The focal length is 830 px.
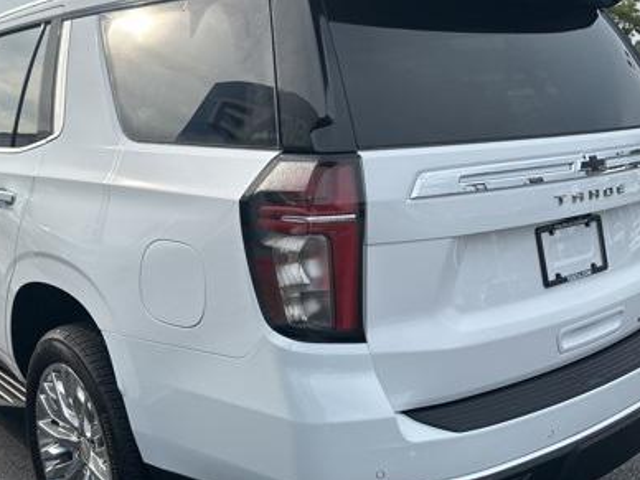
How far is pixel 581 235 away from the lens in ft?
7.96

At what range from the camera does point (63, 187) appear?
265 centimetres

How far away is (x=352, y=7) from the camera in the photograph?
213 cm

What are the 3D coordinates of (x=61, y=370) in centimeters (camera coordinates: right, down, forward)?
(-86, 43, 272)

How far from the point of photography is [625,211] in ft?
8.65

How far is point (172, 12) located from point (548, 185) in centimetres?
119

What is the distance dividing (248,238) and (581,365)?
43.0 inches

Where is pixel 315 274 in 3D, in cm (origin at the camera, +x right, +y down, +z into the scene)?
(-1, 8, 195)

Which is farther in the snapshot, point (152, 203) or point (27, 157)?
point (27, 157)

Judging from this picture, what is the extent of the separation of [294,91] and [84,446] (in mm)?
1441

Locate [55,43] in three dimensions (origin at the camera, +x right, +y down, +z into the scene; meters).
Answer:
(-0.96, -0.71, 2.94)

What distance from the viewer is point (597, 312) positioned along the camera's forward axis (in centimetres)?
247

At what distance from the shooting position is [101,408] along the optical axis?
8.08ft

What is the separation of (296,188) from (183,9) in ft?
2.63

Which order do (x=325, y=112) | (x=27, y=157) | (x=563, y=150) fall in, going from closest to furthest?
(x=325, y=112), (x=563, y=150), (x=27, y=157)

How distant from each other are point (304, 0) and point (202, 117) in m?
0.43

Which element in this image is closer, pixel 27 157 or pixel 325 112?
pixel 325 112

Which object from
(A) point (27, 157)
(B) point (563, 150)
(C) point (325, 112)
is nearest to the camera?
(C) point (325, 112)

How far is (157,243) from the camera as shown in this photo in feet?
7.26

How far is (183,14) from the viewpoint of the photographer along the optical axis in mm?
2405

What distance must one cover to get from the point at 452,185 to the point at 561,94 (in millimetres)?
667

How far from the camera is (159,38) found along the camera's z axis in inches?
97.2
